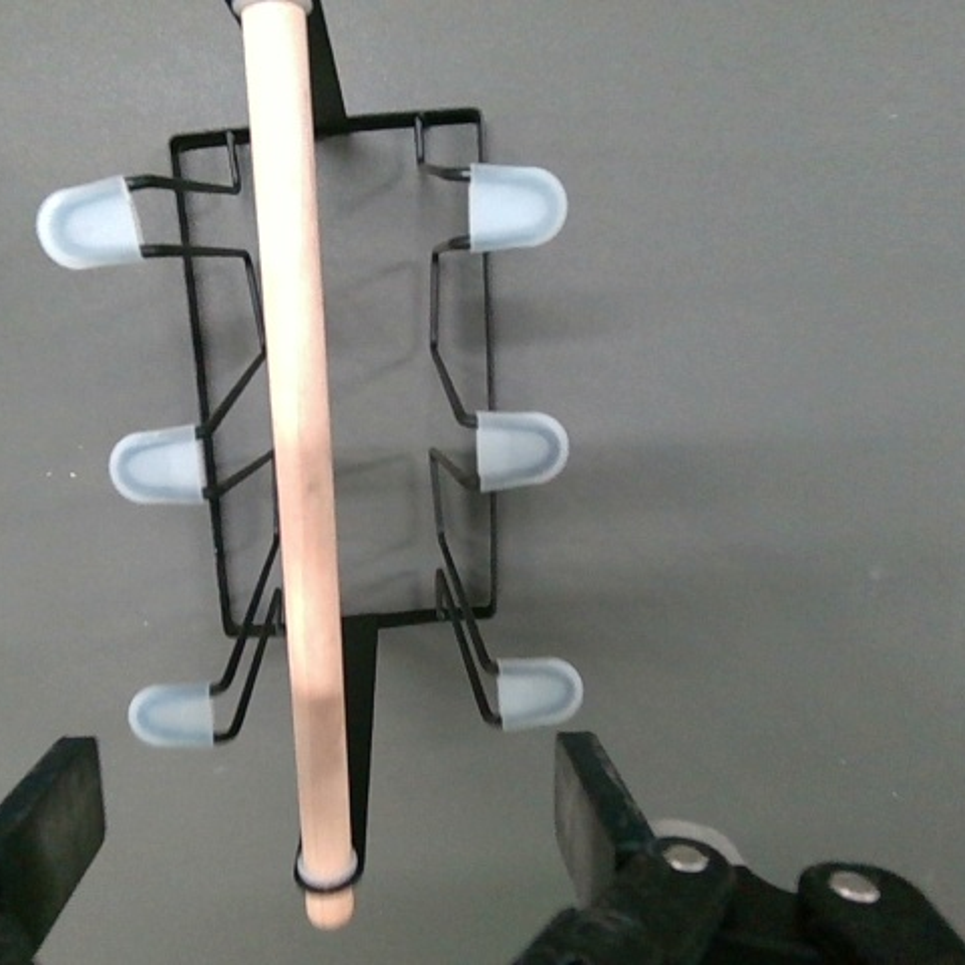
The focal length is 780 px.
Q: How big is the sideways gap from the hand to the holder seen at column 483, row 362, and which way? Report lengths in cm.
A: 5.6 cm to the right.
Q: From what the wrist cam shows, up or down to be dead-on the holder seen at column 483, row 362?
A: Up in the wrist-cam view.
Q: The holder seen at column 483, row 362 — how far ahead of the fingertips along the approach axis? Report lengths in cm.
A: 19.6 cm.
